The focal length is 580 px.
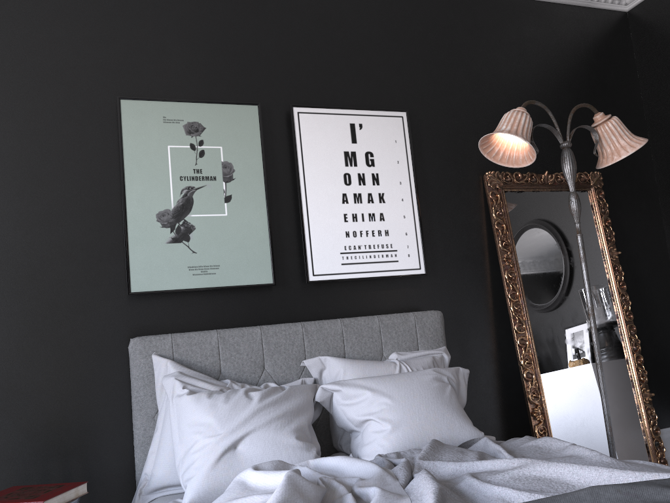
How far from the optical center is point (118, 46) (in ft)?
10.6

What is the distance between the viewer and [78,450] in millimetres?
2864

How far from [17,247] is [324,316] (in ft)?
5.42

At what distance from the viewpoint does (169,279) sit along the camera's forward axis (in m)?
3.08

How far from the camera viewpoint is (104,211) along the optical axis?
10.1 feet

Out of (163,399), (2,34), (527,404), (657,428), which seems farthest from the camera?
(657,428)

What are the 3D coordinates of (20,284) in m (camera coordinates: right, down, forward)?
(-1.56, 0.11, 2.89)

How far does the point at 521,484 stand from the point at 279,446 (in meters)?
1.03

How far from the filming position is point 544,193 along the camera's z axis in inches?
159

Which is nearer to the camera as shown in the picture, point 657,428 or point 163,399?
point 163,399

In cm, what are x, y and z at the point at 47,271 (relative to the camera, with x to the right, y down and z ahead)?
(-146, 4, 294)

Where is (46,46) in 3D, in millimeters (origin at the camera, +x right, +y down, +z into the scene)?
(-1539, -1157, 3098)

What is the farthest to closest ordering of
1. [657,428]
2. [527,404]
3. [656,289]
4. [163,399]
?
[656,289]
[657,428]
[527,404]
[163,399]

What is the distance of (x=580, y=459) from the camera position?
203 centimetres

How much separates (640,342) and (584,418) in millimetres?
872

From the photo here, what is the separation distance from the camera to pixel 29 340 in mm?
2864

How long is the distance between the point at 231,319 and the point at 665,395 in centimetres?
316

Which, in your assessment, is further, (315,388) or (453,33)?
(453,33)

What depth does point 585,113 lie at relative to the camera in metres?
4.31

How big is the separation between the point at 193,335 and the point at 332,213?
1079mm

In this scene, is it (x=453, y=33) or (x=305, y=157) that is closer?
(x=305, y=157)

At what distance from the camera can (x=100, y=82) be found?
3164 mm

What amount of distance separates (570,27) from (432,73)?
4.35 ft
